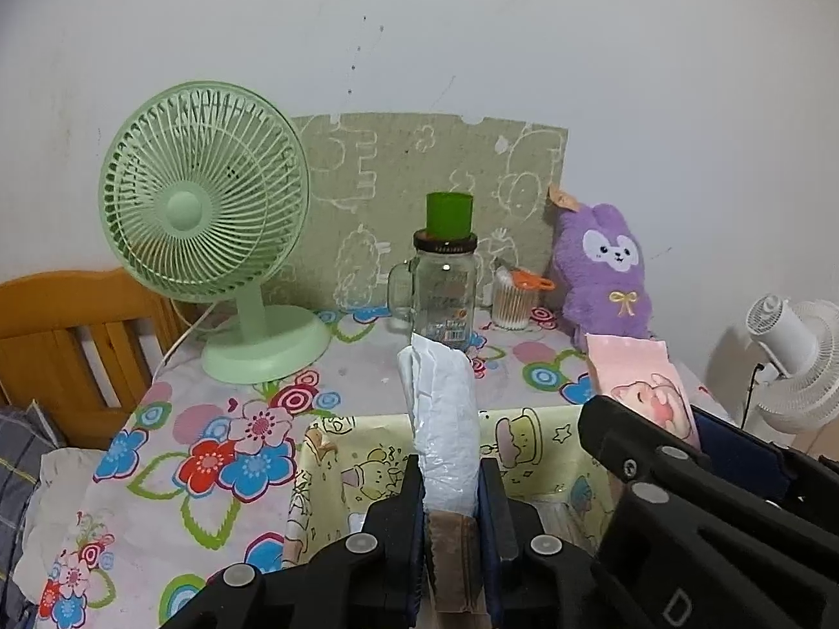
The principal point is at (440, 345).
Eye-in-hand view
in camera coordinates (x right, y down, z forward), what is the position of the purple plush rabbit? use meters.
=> (0.196, -0.133, 0.477)
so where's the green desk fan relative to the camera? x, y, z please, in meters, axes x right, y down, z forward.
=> (-0.197, -0.140, 0.256)
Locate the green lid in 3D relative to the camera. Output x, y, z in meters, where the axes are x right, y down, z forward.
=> (0.001, -0.161, 0.397)
